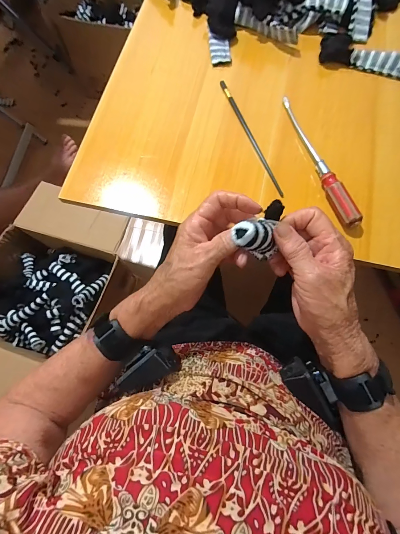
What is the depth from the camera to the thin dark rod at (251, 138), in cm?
44.7
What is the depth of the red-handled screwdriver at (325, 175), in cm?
41.8
